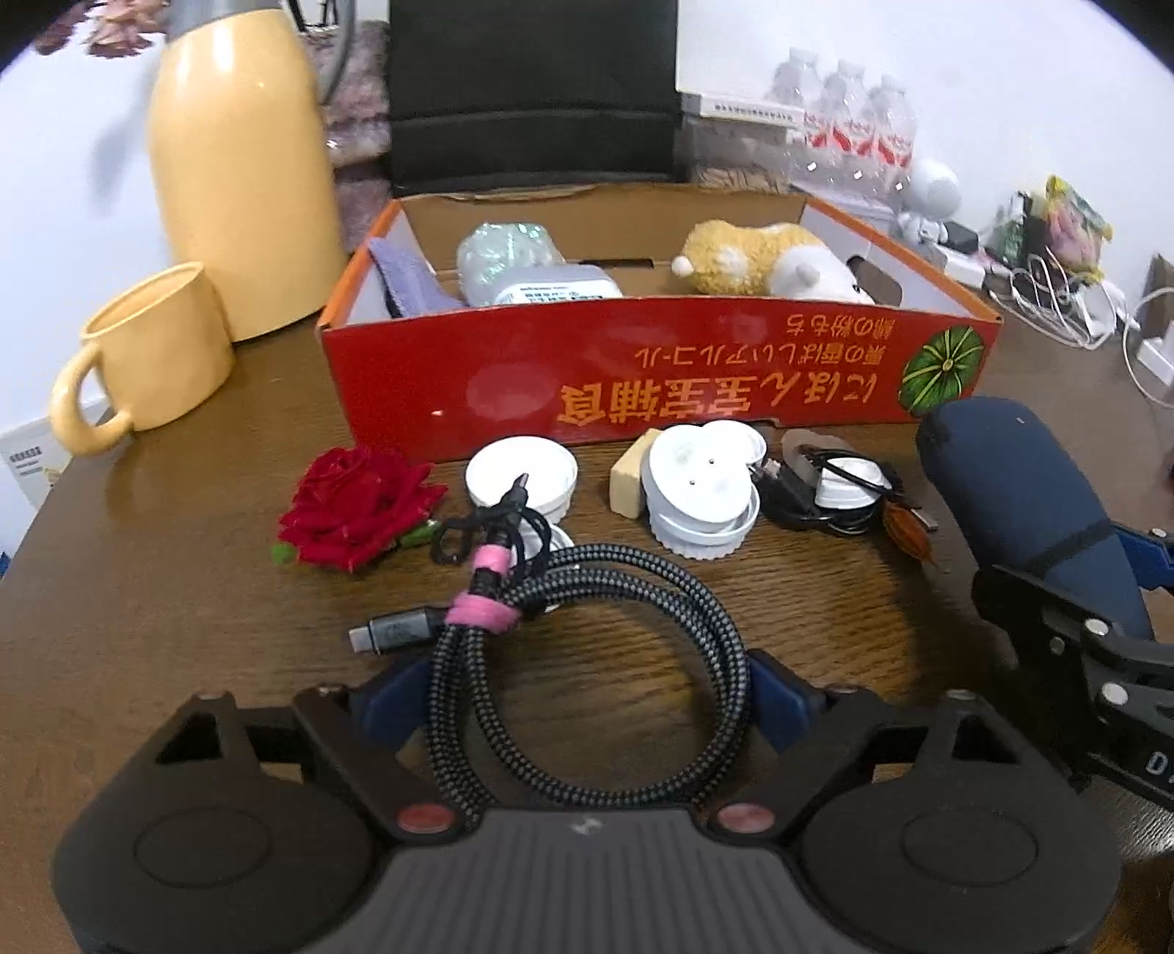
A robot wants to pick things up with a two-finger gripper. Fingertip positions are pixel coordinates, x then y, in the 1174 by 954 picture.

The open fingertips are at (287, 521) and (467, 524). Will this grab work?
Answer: Yes

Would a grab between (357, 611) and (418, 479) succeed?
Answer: No

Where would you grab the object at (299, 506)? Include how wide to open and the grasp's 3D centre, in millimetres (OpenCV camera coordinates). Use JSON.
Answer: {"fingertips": [[271, 537], [458, 557]], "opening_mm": 80, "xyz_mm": [-84, 6, 186]}

